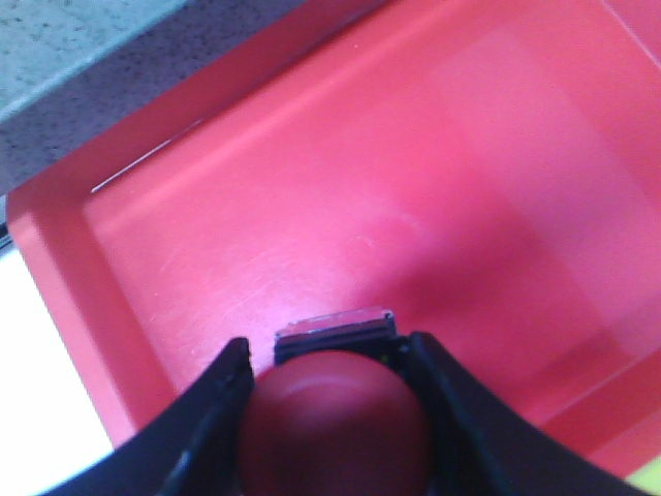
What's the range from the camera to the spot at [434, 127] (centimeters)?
Close to 25.8 centimeters.

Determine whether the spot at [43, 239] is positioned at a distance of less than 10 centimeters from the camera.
no

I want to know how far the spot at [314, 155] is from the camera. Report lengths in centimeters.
Maybe 26.4 centimeters.

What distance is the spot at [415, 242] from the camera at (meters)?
The camera is 0.250 meters from the spot at [415, 242].

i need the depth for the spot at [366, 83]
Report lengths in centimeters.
I'd say 26.7 centimeters.

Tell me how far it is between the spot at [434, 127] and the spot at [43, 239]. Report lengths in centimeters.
I'd say 19.9 centimeters.

